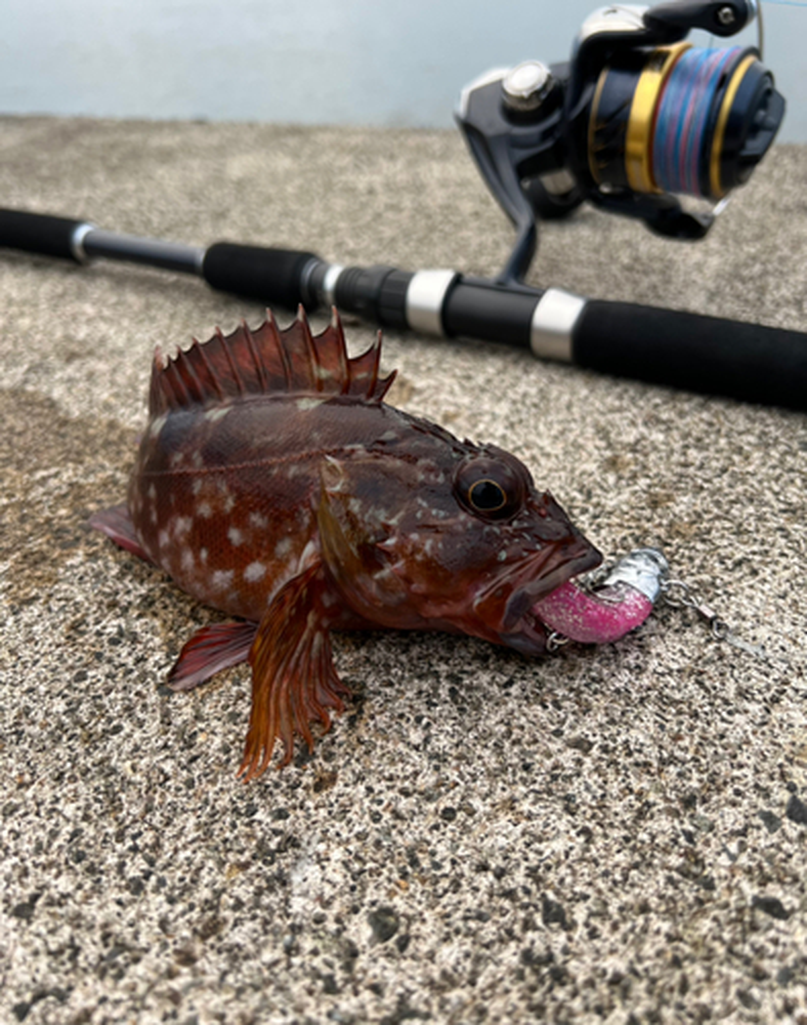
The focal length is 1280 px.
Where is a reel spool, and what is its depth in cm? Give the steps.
Location: (683, 121)
Endpoints: (588, 142), (781, 99)
Span in the image = √((781 − 588)² + (142 − 99)²) = 198 px
Physical span ≈ 6.1 cm
Distance from the camera = focal length × physical span / span in the image = 1280 × 6.1 / 198 = 39.4 cm
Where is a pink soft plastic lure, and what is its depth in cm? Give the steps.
Location: (607, 601)
Endpoints: (551, 628), (666, 570)
Span in the image = √((666 − 551)² + (628 − 570)²) = 129 px
Physical span ≈ 2.9 cm
Distance from the camera = focal length × physical span / span in the image = 1280 × 2.9 / 129 = 28.8 cm
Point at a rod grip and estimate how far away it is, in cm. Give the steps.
Location: (259, 273)
Endpoints: (203, 263), (302, 279)
Span in the image = √((302 − 203)² + (279 − 263)²) = 100 px
Physical span ≈ 3.7 cm
Distance from the camera = focal length × physical span / span in the image = 1280 × 3.7 / 100 = 47.4 cm
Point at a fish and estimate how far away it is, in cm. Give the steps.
Location: (328, 521)
Endpoints: (140, 447), (549, 628)
Span in the image = √((549 − 140)² + (628 − 447)²) = 447 px
Physical span ≈ 9.9 cm
Distance from the camera = focal length × physical span / span in the image = 1280 × 9.9 / 447 = 28.3 cm
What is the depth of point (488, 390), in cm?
42.2
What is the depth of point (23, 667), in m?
0.310
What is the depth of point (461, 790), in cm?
27.0
